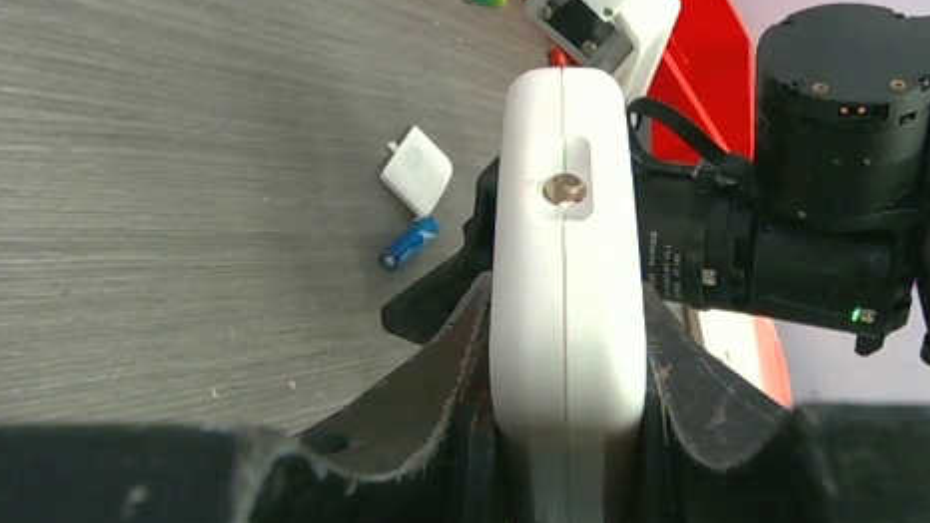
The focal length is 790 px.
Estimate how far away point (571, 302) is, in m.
0.090
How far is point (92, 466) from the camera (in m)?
0.033
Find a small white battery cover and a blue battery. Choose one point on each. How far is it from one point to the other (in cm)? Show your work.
Small white battery cover: at (416, 172), depth ≈ 41.5 cm
Blue battery: at (426, 228), depth ≈ 39.9 cm
Offset in the image plane ≈ 3.0 cm
Depth offset = 41.5 − 39.9 = 1.6 cm
Distance = √(offset in the image plane² + depth offset²) = √(3.0² + 1.6²) = 3.4 cm
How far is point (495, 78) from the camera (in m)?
0.531
